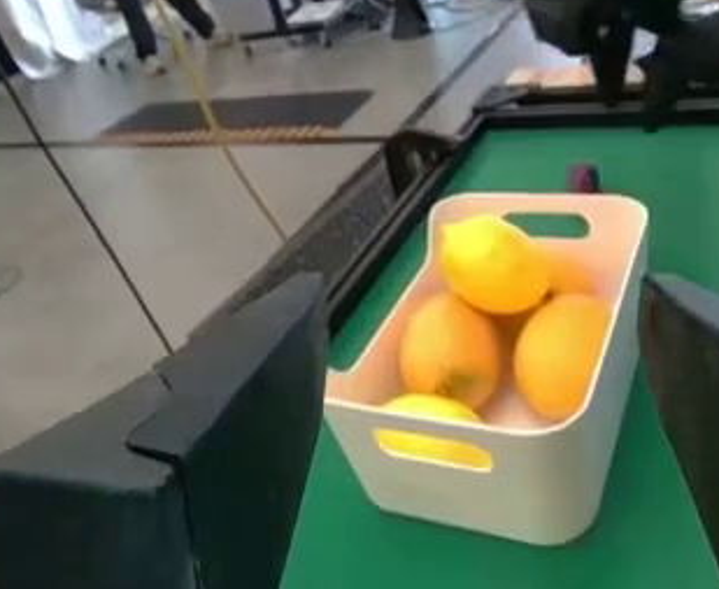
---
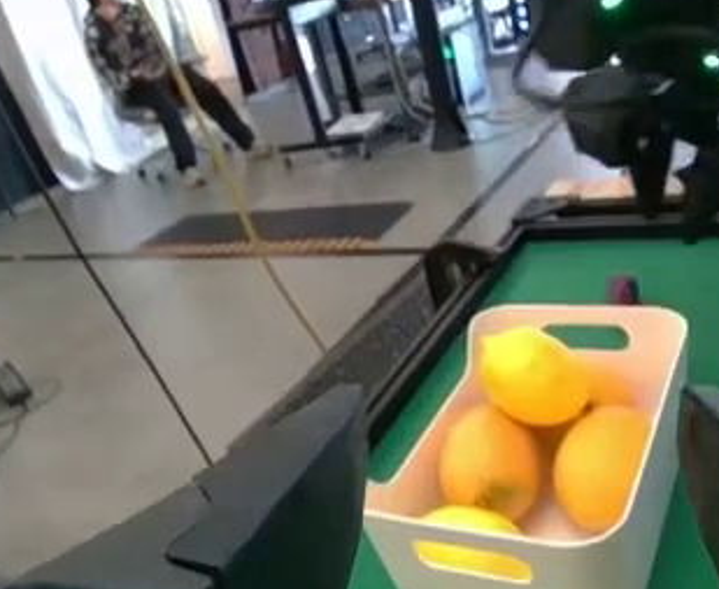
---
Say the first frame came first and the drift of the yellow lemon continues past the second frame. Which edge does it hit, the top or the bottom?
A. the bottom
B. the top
A
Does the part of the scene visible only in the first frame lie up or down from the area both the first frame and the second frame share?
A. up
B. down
B
